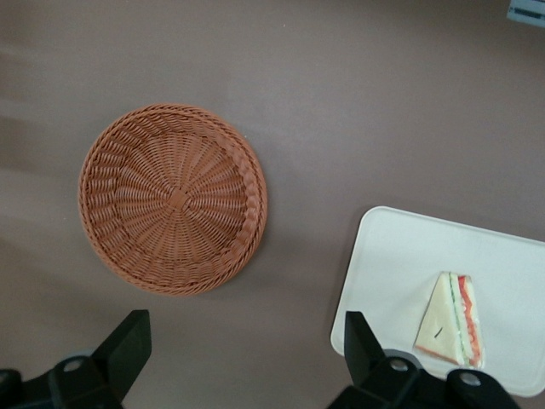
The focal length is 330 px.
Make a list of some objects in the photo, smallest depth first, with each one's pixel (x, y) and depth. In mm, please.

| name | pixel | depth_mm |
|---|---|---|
| sandwich | [450, 330] | 533 |
| round wicker basket | [172, 198] | 539 |
| white tray | [398, 257] | 550 |

